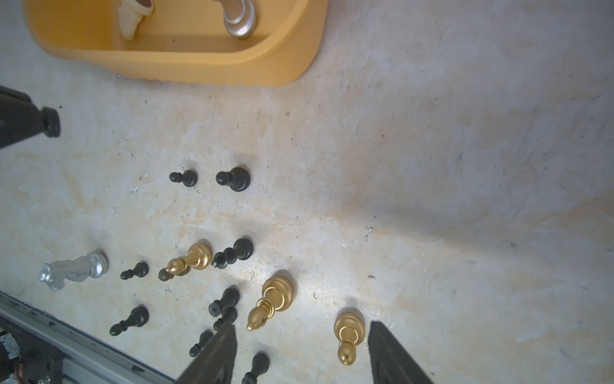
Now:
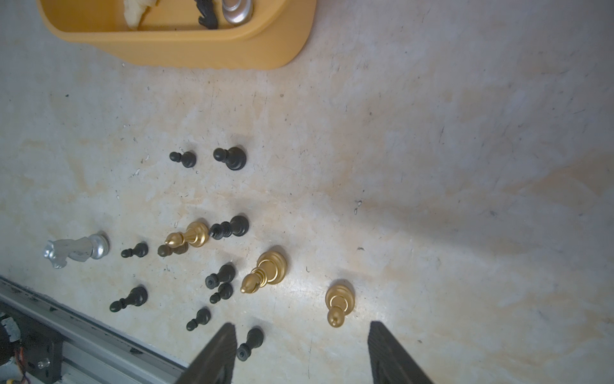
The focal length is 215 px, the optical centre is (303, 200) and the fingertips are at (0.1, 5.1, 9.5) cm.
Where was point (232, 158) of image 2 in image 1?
[236, 180]
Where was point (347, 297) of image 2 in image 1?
[357, 328]
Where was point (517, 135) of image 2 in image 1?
[542, 164]
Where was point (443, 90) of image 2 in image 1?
[462, 113]
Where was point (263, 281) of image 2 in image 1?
[269, 313]
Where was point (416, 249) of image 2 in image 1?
[431, 279]
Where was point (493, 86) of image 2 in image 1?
[517, 110]
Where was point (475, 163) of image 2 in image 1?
[495, 192]
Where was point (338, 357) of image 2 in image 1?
out of view
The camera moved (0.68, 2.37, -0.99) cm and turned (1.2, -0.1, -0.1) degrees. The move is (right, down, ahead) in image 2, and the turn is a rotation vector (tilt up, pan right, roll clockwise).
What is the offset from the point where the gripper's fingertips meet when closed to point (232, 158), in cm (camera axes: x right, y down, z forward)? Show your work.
Match in image 1: (236, 180)
Lens distortion: small
With the camera's turn undone = (236, 180) rotated by (-1.2, 0.1, 0.1) degrees = (237, 184)
Parallax in y = 184 − 158 = 26 px
Pixels from centre = 184 − 200 = -16 px
Depth = (focal length × move down − pixels from centre × move ahead) / parallax = (215 × 2.37 − (-16) × (-0.99)) / 26 = (509.55 − 15.84) / 26 = 493.71 / 26 = 19.0 cm
Right of the camera ≈ -6.2 cm
Down from the camera ≈ -3.4 cm
From the fingertips = (right, down, depth) − fingertips = (-6.2, -3.4, 19.0) − (0.1, 5.1, 9.5) = (-6.3, -8.5, 9.5) cm
Would closing now pinch that exact spot? no
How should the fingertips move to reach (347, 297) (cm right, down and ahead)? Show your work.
Match in image 1: (357, 328)
Lens distortion: small
With the camera's turn undone = (357, 328) rotated by (-1.2, 0.1, 0.1) degrees = (358, 334)
Parallax in y = 334 − 297 = 37 px
Pixels from centre = 334 − 200 = 134 px
Depth = (focal length × move down − pixels from centre × move ahead) / parallax = (215 × 2.37 − 134 × (-0.99)) / 37 = (509.55 − (-132.66)) / 37 = 642.21 / 37 = 17.4 cm
Right of the camera ≈ 3.6 cm
Down from the camera ≈ 7.3 cm
From the fingertips = (right, down, depth) − fingertips = (3.6, 7.3, 17.4) − (0.1, 5.1, 9.5) = (3.5, 2.2, 7.9) cm
Would closing now pinch that exact spot? no
